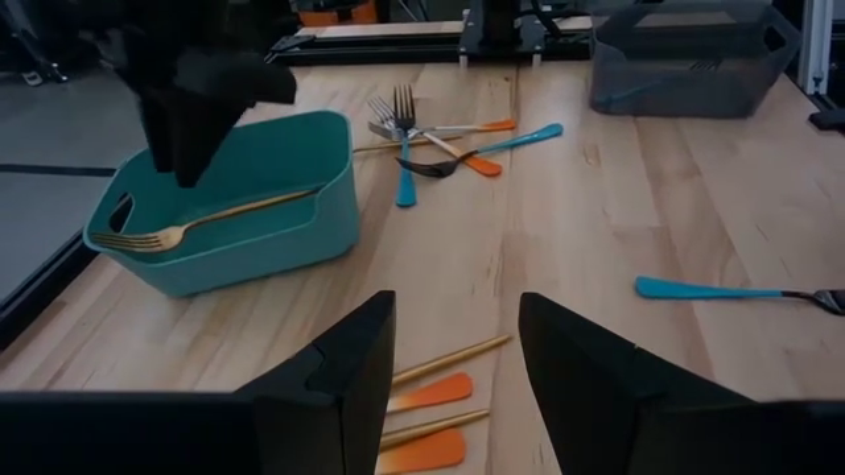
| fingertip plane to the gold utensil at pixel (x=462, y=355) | 15.4 cm |
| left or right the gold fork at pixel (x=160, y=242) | Left |
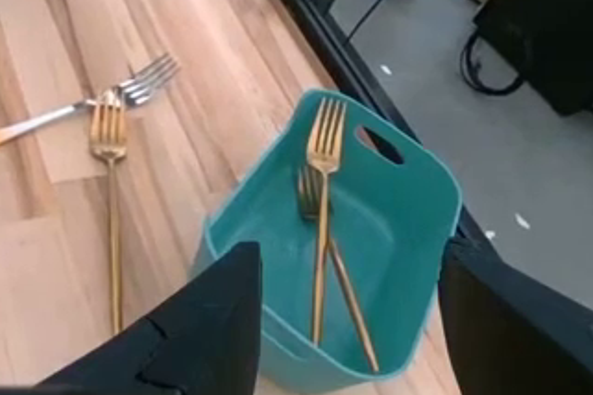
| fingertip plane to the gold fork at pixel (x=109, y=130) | 34.3 cm |
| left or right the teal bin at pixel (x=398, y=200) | Right |
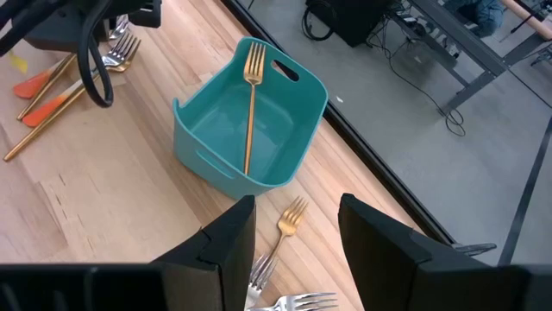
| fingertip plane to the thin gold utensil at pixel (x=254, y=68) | 31.8 cm |
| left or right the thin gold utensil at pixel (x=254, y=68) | Left |
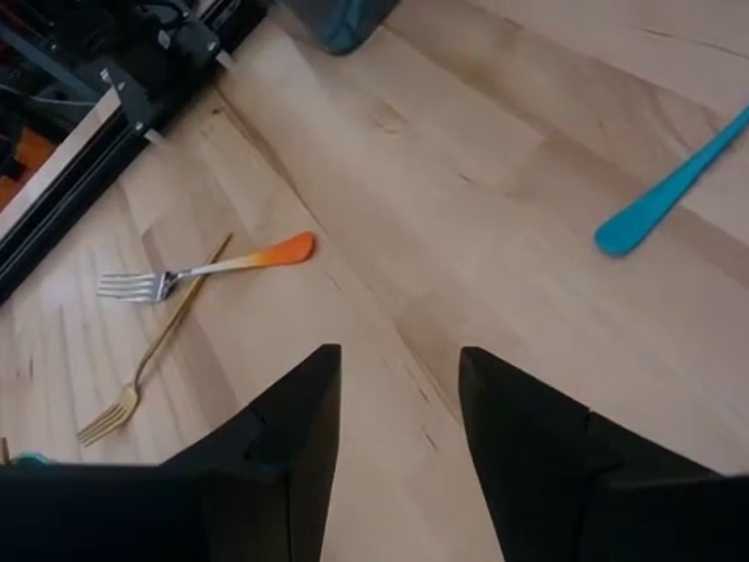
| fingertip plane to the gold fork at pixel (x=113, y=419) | 22.1 cm |
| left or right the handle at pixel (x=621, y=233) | Right |
